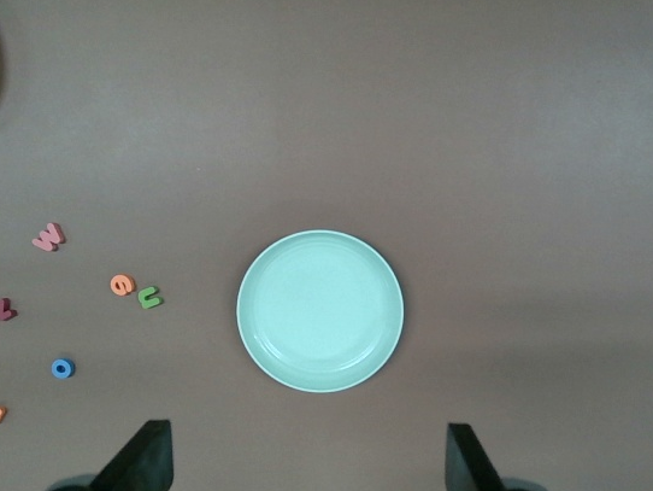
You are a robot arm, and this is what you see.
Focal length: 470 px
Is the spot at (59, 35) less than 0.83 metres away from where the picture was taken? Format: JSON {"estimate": true}
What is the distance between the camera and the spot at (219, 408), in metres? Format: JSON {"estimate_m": 0.600}
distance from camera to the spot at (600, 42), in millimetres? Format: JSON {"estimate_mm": 527}
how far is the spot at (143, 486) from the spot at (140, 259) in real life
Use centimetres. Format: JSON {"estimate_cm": 49.3}
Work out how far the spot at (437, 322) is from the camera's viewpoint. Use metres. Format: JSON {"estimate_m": 0.572}
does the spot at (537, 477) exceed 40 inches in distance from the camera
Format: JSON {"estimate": false}
